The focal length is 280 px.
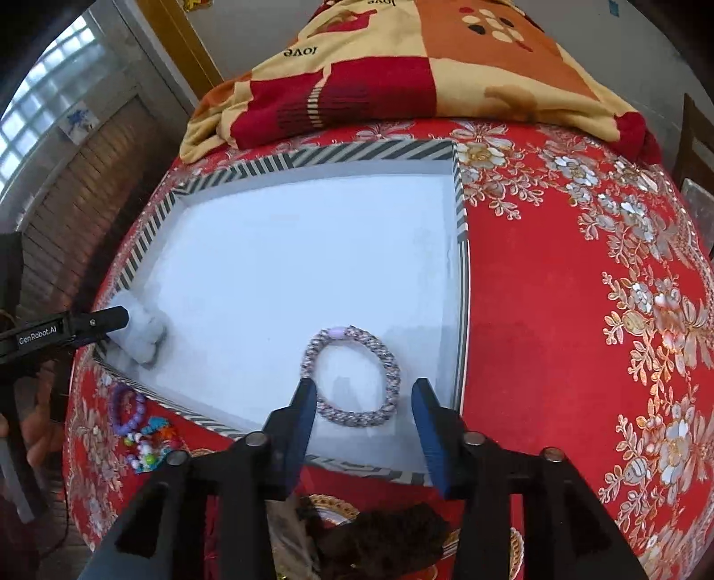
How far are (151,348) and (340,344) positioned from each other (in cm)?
17.4

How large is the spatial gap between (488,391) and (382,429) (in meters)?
0.062

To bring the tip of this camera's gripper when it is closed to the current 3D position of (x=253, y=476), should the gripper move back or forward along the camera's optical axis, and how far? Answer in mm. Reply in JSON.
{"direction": "back", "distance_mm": 67}

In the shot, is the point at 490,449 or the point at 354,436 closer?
the point at 490,449

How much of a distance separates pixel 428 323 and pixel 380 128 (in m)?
0.238

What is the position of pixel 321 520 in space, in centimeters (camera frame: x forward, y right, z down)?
(12.5, -2.2, 11.7)

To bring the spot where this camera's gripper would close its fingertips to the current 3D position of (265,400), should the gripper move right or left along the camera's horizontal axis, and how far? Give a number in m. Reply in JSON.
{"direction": "left", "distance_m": 0.060}

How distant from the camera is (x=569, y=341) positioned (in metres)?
0.133

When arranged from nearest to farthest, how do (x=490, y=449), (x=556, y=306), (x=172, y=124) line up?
(x=490, y=449) < (x=556, y=306) < (x=172, y=124)

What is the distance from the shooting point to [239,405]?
16.4 centimetres

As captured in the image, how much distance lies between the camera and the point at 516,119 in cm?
21.8

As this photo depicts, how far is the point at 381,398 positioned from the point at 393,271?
81 mm

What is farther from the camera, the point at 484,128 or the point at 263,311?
the point at 484,128

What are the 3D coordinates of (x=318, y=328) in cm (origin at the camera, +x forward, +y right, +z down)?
(17.2, -2.5, 0.7)

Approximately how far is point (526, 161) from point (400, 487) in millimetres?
285

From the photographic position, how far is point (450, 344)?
14.8 centimetres

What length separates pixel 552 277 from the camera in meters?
0.151

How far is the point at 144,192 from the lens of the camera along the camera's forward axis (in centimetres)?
43.9

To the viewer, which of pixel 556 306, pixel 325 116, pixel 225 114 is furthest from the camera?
pixel 225 114

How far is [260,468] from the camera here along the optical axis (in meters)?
0.070

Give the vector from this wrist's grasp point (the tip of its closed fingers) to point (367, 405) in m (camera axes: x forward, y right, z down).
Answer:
(0.016, 0.003, 0.012)

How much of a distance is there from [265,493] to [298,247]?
176mm

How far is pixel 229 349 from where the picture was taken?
0.183m

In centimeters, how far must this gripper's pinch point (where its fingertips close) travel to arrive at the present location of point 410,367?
3.5

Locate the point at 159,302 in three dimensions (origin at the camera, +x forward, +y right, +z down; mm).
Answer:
(227, -203, -15)

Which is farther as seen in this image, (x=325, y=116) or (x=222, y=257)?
(x=325, y=116)

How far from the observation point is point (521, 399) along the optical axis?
0.129 metres
